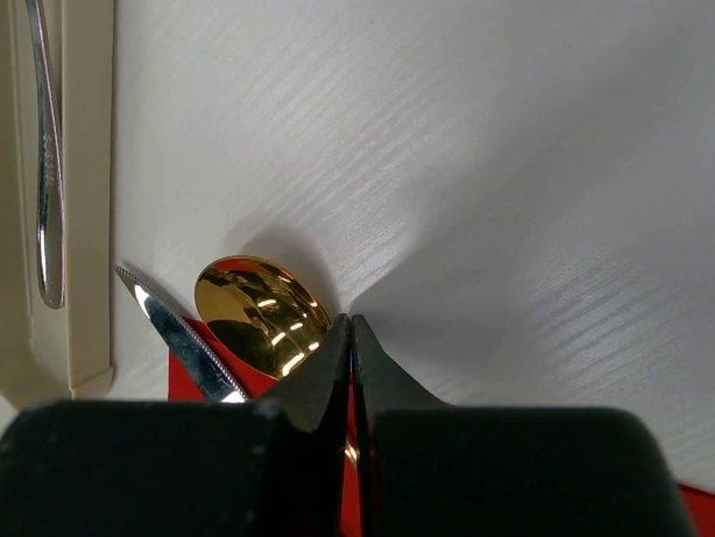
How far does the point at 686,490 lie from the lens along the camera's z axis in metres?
0.128

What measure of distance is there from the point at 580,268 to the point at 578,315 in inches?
0.52

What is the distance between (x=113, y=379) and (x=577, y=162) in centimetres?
19.2

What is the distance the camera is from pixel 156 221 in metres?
0.164

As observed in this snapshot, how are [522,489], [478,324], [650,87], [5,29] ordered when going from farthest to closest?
[5,29]
[478,324]
[650,87]
[522,489]

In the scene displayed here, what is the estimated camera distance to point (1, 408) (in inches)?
8.77

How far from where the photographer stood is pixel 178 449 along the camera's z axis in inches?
1.27

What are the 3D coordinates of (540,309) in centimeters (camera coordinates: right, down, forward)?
(5.2, 1.2, 12.9)

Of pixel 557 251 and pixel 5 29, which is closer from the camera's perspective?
pixel 557 251

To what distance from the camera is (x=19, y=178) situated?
0.581ft

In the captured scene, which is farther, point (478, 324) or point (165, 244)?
point (165, 244)

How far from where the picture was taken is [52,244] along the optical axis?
0.581 ft

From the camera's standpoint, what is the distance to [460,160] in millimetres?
126

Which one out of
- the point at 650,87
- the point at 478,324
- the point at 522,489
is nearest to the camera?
the point at 522,489

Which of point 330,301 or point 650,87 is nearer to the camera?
point 650,87

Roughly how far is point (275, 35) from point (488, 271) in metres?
0.093

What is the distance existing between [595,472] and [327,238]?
11.9 cm

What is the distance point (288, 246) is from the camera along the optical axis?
15.0 cm

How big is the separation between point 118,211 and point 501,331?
0.141m

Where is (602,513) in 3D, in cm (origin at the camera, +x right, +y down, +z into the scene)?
(1.6, 1.6, 2.9)

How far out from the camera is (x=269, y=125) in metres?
0.141

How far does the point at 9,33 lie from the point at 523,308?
0.647 feet

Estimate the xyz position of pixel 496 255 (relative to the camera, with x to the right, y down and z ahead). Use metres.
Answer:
(0.039, -0.004, 0.129)
